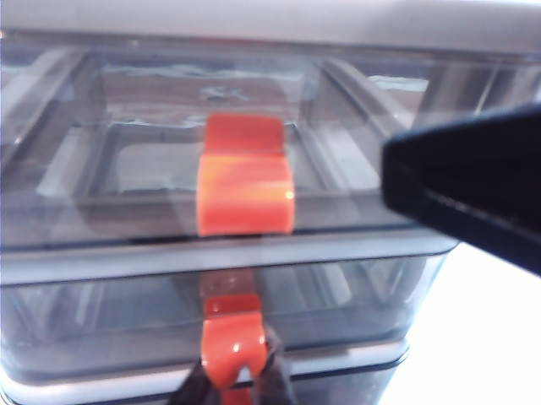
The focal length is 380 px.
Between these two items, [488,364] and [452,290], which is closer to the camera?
[488,364]

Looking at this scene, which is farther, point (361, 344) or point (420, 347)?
point (420, 347)

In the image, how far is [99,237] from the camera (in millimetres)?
98

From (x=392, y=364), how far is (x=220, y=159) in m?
0.109

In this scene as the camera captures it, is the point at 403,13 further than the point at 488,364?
No

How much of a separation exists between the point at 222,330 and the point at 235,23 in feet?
0.230

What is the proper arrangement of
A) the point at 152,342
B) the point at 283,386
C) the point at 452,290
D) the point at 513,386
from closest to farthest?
the point at 283,386, the point at 152,342, the point at 513,386, the point at 452,290

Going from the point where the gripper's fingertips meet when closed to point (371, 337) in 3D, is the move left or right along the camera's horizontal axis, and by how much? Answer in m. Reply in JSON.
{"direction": "right", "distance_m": 0.043}

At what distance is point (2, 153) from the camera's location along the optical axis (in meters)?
0.101

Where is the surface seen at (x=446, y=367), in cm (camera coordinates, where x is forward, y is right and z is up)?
(19.2, 8.4, -8.2)

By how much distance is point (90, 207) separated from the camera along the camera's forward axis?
0.099 meters

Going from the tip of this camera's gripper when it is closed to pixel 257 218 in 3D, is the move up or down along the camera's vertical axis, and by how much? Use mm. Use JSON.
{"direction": "up", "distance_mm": 35}

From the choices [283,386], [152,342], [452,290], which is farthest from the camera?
[452,290]

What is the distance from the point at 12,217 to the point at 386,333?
0.123m

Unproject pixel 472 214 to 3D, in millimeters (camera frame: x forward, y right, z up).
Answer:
(59, 30, -2)

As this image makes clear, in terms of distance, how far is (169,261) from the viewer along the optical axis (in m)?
0.099

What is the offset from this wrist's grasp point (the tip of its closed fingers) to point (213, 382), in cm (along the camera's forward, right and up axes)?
(-1.3, -0.4, 0.0)

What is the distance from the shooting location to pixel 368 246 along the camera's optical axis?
10.6 centimetres

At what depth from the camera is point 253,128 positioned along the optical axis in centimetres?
8.7

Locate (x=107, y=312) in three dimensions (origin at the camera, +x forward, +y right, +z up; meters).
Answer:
(0.115, -0.050, -0.032)

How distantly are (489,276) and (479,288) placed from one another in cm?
1.7

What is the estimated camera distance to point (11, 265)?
9.5 cm

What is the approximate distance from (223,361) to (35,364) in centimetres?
7.4

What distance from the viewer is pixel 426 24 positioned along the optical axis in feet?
0.270

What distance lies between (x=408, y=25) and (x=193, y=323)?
3.91 inches

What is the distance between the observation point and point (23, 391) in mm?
121

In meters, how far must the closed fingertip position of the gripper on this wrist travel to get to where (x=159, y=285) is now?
0.033
